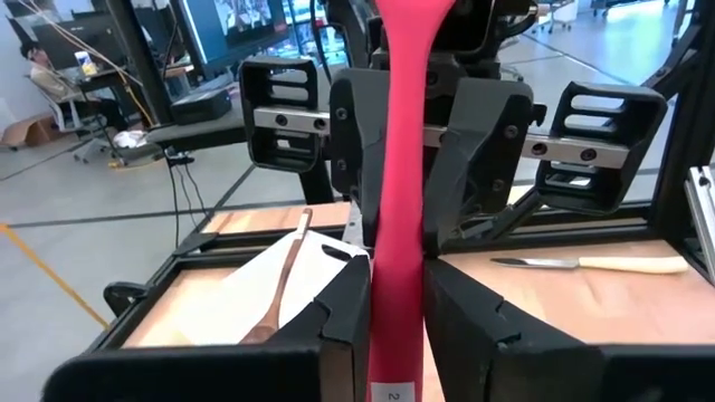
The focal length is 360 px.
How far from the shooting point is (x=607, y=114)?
0.161m

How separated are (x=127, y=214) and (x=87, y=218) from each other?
0.394 meters

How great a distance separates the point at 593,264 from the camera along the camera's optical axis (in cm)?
45.2

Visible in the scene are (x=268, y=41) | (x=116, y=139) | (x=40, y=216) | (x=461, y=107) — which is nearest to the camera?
(x=461, y=107)

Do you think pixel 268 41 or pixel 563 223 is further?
pixel 268 41

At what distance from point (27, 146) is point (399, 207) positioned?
23.451 feet

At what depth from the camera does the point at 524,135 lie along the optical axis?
14.7cm

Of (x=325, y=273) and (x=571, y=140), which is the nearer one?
(x=571, y=140)

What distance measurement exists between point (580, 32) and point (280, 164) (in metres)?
6.107

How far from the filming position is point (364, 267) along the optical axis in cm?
9.5

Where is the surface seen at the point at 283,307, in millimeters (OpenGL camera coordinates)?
(-91, -121, -425)

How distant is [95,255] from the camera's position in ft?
8.011

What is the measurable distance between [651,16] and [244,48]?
6.033m

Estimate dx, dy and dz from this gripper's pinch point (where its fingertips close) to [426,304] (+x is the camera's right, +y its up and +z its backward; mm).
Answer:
(7, -7, 14)

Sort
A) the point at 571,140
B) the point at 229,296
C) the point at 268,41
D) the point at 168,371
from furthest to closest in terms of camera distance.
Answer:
the point at 268,41, the point at 229,296, the point at 571,140, the point at 168,371

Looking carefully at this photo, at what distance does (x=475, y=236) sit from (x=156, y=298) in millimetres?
479

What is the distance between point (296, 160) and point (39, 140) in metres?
6.857

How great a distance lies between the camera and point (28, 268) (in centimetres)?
244.1

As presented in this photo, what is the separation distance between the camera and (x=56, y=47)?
3.577 metres

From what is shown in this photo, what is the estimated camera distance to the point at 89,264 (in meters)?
2.350

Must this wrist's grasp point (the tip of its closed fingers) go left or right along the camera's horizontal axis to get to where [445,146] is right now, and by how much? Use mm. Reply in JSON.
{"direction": "right", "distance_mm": 19}

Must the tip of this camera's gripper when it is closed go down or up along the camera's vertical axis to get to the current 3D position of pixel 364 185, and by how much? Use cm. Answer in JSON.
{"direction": "up", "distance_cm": 2.5}

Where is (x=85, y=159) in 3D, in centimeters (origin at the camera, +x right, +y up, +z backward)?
(-348.7, 57.9, -454.2)

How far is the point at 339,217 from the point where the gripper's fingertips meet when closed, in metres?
0.556

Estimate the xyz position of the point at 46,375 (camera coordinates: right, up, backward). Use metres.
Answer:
(-1.387, -0.755, -1.584)

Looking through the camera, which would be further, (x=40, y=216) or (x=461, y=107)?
(x=40, y=216)

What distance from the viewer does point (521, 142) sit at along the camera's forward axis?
0.486 feet
